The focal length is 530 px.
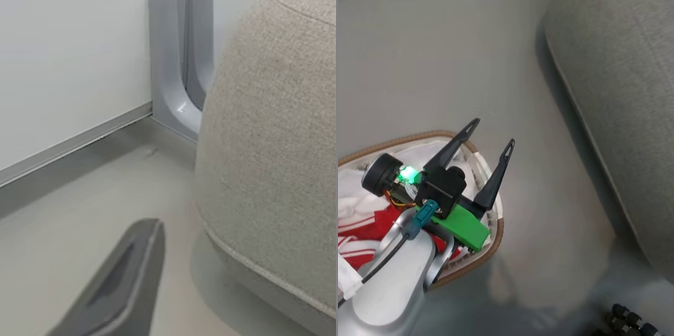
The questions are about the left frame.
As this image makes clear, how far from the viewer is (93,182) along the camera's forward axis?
712 millimetres

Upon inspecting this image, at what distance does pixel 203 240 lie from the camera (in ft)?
2.052

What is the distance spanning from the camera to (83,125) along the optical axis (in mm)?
663

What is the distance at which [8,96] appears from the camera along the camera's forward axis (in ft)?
1.882

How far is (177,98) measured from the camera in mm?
723

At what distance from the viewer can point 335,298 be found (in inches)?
15.30

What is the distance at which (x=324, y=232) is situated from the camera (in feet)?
1.205

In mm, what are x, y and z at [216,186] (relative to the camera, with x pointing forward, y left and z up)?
(440, -43, -15)

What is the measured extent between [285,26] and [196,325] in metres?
0.314

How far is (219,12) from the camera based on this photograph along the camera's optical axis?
755 mm

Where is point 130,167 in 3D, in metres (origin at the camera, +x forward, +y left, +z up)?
(0.740, 0.046, 0.001)

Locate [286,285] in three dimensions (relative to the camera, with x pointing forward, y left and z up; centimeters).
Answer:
(42.2, -10.0, -9.8)

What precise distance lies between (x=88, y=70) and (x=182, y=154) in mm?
194

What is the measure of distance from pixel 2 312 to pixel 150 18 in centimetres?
37.6

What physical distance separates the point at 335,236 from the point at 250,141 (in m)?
0.095

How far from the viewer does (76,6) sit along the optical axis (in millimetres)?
585
